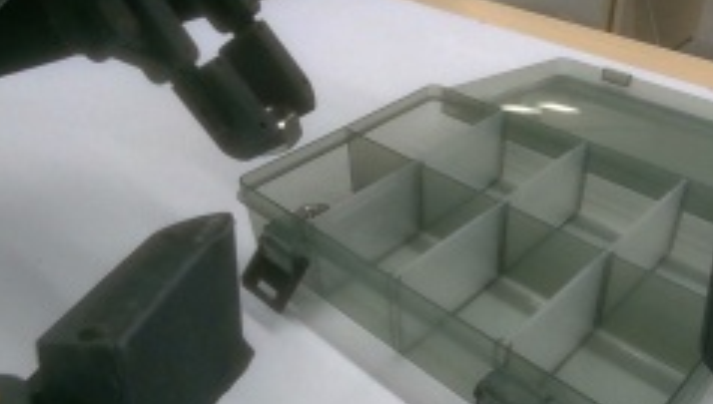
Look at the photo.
- Tell me if the spot at 453,246 is nearer to the camera than 100 millimetres. Answer in JSON.
- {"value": false}
- Report the depth value at the spot at 381,306. Answer in millimeters. Answer in JSON.
- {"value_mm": 245}
- How far is the spot at 708,43 from me, looking through this camera? Answer in millimeters. Answer in JSON.
- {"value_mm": 2080}
- For this image, is the camera closer to the spot at 124,58 or not, when compared with the spot at 244,22? Answer in JSON.
- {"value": true}
